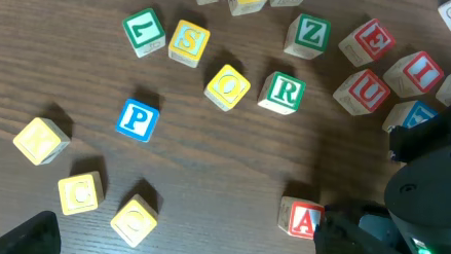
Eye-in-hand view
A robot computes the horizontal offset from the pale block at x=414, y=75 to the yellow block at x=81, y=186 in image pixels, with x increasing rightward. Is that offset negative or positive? Negative.
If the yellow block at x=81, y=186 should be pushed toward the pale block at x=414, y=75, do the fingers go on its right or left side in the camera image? Left.
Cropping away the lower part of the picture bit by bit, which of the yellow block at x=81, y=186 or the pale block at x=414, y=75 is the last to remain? The pale block.
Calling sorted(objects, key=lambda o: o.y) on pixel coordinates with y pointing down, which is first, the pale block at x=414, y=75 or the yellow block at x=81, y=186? The pale block.
